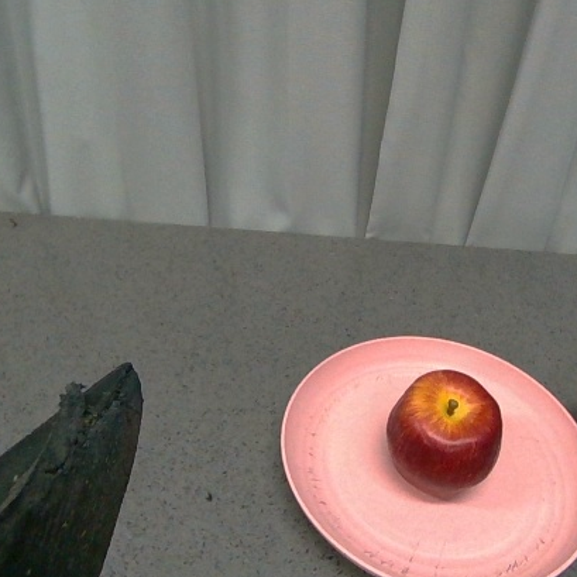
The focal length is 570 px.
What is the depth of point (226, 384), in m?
0.494
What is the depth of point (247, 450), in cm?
43.4
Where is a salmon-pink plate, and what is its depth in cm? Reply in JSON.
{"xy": [493, 542], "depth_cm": 37.4}
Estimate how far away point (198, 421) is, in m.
0.458
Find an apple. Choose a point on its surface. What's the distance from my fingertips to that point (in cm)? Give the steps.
Where the fingertips would meet: at (374, 381), depth: about 10.2 cm
Apple: at (446, 425), depth: about 37.1 cm
Forward = object depth - fingertip depth = 37.1 - 10.2 = 26.9 cm
Right of the fingertips: about 7.5 cm
Down from the fingertips: about 7.8 cm
Straight-line distance = sqrt(forward^2 + right^2 + down^2) = sqrt(26.9^2 + 7.5^2 + 7.8^2) = 29.0 cm
